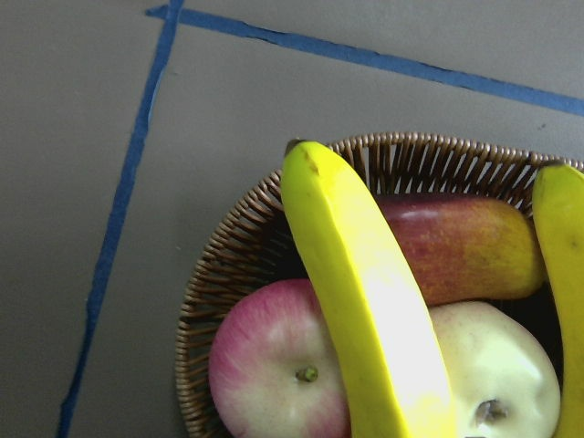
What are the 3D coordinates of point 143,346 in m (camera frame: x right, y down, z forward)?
(-0.093, 0.080, 0.263)

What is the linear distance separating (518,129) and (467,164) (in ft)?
0.22

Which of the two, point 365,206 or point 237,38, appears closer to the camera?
point 365,206

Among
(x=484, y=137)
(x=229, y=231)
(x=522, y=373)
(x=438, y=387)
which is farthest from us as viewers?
(x=484, y=137)

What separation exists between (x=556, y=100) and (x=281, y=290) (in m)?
0.21

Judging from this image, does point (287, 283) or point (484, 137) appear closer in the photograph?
point (287, 283)

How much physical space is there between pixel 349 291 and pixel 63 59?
241mm

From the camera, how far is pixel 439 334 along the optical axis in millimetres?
190

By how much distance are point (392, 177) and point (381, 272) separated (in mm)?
97

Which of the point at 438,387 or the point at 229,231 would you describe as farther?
the point at 229,231

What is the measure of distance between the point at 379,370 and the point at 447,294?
7.1 cm

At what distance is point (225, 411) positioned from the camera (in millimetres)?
182

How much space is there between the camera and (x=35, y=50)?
270mm

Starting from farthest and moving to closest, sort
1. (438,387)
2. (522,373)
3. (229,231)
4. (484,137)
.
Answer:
1. (484,137)
2. (229,231)
3. (522,373)
4. (438,387)

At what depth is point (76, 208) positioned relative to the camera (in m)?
0.27

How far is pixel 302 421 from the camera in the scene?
0.17 metres

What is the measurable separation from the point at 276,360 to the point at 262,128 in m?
0.15

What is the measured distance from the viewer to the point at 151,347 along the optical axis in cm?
26.3

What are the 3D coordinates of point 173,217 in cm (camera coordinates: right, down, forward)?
(-7.5, 0.0, 26.5)

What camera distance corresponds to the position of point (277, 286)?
196 mm

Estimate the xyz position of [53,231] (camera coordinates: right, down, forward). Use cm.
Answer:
(-15.2, 0.9, 26.7)

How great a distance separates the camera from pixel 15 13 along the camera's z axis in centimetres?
27.1

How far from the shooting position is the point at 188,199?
0.870 ft
